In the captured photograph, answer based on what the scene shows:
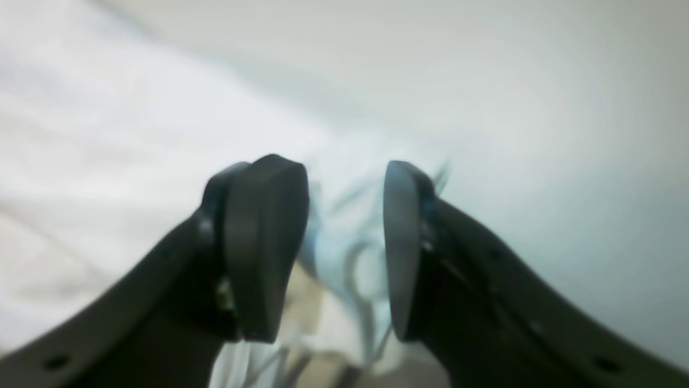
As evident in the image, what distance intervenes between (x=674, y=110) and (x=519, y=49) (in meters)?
0.06

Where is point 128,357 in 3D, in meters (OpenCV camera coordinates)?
(-0.031, 0.023, 0.060)

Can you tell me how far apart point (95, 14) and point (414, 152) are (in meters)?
0.17

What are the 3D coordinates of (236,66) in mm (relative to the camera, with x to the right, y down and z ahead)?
(-47, -56, 190)

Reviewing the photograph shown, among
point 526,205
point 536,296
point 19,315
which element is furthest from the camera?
point 19,315

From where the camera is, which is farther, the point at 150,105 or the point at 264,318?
the point at 150,105

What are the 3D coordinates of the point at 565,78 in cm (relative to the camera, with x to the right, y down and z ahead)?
(7.8, -4.1, 15.0)

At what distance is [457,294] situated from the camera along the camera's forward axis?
7.7 centimetres

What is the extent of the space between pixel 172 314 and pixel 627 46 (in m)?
0.16

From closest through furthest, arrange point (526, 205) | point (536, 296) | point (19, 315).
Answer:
point (536, 296)
point (526, 205)
point (19, 315)

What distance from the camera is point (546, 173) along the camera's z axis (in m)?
0.15

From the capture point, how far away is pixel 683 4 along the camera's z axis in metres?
0.14

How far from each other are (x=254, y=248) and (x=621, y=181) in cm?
12.8

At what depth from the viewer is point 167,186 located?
0.20m

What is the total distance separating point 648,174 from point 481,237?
0.315 feet

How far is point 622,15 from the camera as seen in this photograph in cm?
14.6

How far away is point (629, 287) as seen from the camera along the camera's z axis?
0.458ft

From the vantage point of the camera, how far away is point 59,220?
0.21m

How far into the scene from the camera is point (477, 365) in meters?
0.07

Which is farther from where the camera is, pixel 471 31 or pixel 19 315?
pixel 19 315

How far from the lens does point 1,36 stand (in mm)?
233

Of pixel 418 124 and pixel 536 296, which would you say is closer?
pixel 536 296

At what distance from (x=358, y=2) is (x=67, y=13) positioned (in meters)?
0.15
